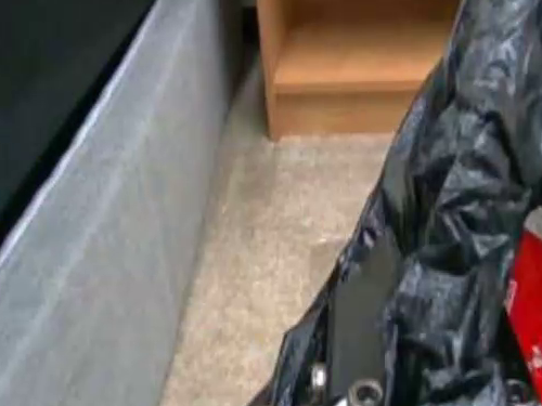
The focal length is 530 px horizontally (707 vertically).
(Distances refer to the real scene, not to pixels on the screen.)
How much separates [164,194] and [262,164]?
0.259 m

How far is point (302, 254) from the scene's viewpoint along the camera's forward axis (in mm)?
621

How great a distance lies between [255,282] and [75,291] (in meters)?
0.262

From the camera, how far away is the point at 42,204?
389mm

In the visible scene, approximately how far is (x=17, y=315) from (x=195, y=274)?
0.298 metres

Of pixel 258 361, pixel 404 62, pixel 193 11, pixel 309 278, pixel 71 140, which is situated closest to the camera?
pixel 71 140

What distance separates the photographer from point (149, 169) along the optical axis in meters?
0.486

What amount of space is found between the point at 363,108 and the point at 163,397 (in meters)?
0.436

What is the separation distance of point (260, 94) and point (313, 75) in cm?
14.3

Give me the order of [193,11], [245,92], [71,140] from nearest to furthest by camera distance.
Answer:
1. [71,140]
2. [193,11]
3. [245,92]

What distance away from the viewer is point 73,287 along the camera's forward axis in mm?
359

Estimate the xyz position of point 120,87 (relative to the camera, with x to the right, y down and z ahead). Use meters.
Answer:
(-0.132, -0.077, 0.513)

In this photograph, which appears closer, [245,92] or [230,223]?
[230,223]

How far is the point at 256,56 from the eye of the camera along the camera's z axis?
100.4 cm

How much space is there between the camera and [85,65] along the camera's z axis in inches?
18.91

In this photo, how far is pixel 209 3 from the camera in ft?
2.440

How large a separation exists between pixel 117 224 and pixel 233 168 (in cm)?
34.9

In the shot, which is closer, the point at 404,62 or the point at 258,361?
the point at 258,361

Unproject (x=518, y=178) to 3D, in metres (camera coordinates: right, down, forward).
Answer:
(0.049, -0.004, 0.100)

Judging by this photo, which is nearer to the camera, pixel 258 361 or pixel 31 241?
pixel 31 241

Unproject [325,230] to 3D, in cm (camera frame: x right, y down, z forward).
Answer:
(6.8, 2.5, 64.8)

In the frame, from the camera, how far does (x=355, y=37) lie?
0.868 m

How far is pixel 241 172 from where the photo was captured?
2.464 ft
